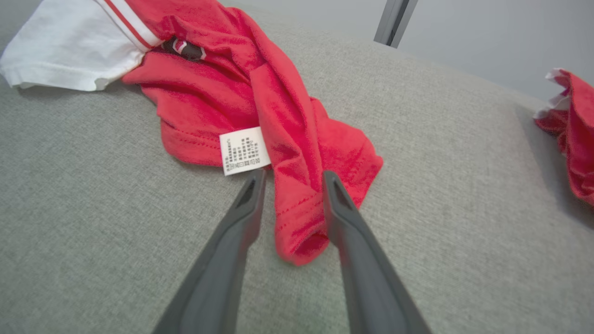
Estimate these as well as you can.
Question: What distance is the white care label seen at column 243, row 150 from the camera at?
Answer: 13.7 centimeters, roughly.

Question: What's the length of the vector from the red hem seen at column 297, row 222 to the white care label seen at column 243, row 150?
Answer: Roughly 5.6 centimeters in a straight line.

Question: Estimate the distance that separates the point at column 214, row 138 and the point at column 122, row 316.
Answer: I'd say 10.1 centimeters.

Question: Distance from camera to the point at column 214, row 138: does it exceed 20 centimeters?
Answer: Nope.

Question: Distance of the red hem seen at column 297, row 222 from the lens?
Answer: 11.0 centimeters or so.

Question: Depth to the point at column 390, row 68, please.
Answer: It's about 25.3 centimeters away.

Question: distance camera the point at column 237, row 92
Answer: About 16.9 centimeters from the camera.

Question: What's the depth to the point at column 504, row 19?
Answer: Somewhere near 44.0 centimeters.

